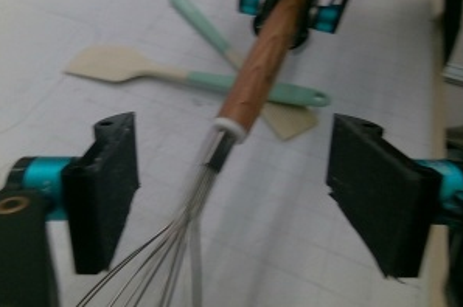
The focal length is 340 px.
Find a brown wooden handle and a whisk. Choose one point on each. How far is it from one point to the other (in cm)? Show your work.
Brown wooden handle: at (258, 72), depth ≈ 17.6 cm
Whisk: at (156, 276), depth ≈ 17.8 cm
Offset across the image ≈ 12.1 cm
Depth offset = 17.8 - 17.6 = 0.2 cm
Total distance = sqrt(offset across the image^2 + depth offset^2) = sqrt(12.1^2 + 0.2^2) = 12.1 cm
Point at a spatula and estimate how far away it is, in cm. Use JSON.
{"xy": [107, 62], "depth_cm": 27.8}
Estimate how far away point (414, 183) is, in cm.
7.0
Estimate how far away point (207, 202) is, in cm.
20.4
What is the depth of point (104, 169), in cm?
7.7
